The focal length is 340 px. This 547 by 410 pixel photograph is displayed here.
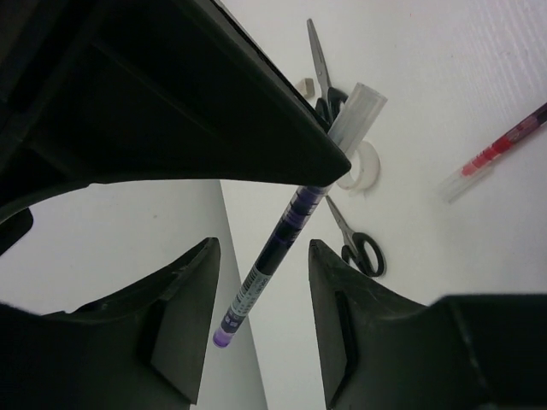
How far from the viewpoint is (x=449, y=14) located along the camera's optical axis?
242mm

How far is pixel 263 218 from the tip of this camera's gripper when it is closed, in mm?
409

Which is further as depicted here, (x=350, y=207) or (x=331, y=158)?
(x=350, y=207)

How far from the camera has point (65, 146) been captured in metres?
0.099

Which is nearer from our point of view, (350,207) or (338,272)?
(338,272)

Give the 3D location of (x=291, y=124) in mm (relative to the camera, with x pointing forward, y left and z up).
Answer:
(103, -5, 26)

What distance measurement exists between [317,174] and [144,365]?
0.245ft

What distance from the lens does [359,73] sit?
0.328 metres

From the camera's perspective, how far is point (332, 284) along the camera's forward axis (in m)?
0.092

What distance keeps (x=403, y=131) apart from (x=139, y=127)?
0.813 feet

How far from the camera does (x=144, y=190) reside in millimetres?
728

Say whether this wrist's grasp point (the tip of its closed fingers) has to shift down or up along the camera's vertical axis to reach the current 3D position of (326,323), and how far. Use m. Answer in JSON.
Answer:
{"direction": "down", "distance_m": 0.017}

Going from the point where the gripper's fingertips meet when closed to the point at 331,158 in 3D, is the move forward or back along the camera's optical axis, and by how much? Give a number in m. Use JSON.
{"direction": "back", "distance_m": 0.040}

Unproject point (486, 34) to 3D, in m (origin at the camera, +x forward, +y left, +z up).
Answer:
(0.222, -0.142, 0.118)

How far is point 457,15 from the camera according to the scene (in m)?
0.238

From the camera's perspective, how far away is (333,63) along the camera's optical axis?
1.181 feet

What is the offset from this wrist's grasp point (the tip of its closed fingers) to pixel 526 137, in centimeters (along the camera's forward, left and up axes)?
(5.9, -16.4, 6.2)

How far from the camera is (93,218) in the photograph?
672 mm

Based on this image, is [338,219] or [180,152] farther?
[338,219]

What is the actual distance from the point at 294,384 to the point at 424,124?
1.456ft

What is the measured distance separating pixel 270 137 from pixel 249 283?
7.0 centimetres

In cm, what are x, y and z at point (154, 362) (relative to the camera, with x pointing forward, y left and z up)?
(7.3, 2.7, -3.4)

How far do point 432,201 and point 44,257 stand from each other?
2.190ft

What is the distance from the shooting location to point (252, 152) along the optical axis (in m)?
0.107

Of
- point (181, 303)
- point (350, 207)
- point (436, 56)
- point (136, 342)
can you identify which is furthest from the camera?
point (350, 207)

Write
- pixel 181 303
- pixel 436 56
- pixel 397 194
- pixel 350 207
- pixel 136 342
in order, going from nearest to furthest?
pixel 136 342 → pixel 181 303 → pixel 436 56 → pixel 397 194 → pixel 350 207

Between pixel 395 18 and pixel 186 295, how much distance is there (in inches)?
11.60
